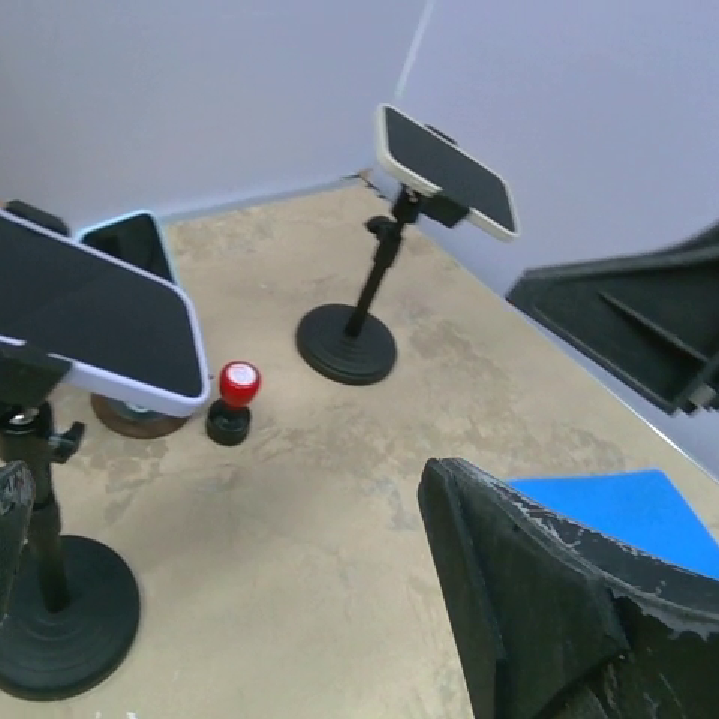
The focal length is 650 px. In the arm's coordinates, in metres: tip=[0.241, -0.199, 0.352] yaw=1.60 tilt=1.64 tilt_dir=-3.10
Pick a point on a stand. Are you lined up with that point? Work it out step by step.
Stand: at (71, 622)
Going straight down, the gripper lands: below the image
Offset right in the image ≈ -0.061 m
Offset up in the image ≈ 0.102 m
Image right, in the arm's axes = (cos(yaw), sin(yaw)) = (cos(1.60), sin(1.60)) = (-0.029, 1.000)
Image up, in the arm's axes = (-sin(yaw), cos(yaw)) = (-1.000, -0.029)
Move = offset right · image right + offset up · image up = -0.061 · (-0.029, 1.000) + 0.102 · (-1.000, -0.029) = (-0.100, -0.064) m
Goal = tip + move = (0.241, -0.199) + (-0.100, -0.064) = (0.141, -0.263) m
Distance to move = √((-0.100)² + (-0.064)²) = 0.119 m
Lined up (within 0.02 m)? 0.119 ≥ 0.02, so no
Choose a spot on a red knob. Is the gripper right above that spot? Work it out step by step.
Red knob: at (238, 375)
Going straight down, the gripper lands: below the image
Offset right in the image ≈ 0.034 m
Offset up in the image ≈ 0.291 m
Image right, in the arm's axes = (cos(yaw), sin(yaw)) = (cos(1.60), sin(1.60)) = (-0.029, 1.000)
Image up, in the arm's axes = (-sin(yaw), cos(yaw)) = (-1.000, -0.029)
Move = offset right · image right + offset up · image up = 0.034 · (-0.029, 1.000) + 0.291 · (-1.000, -0.029) = (-0.292, 0.026) m
Goal = tip + move = (0.241, -0.199) + (-0.292, 0.026) = (-0.051, -0.173) m
Distance to move = √((-0.292)² + 0.026²) = 0.293 m
Lined up (within 0.02 m)? 0.293 ≥ 0.02, so no
